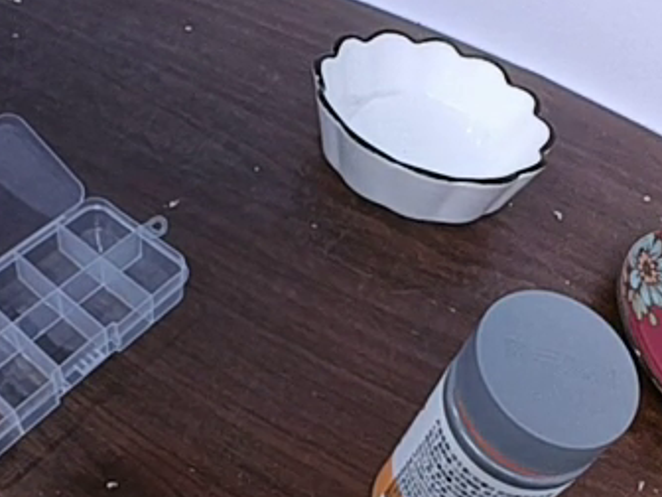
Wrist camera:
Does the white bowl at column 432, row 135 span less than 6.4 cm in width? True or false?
False

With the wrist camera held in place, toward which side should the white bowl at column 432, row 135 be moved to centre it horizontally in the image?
left

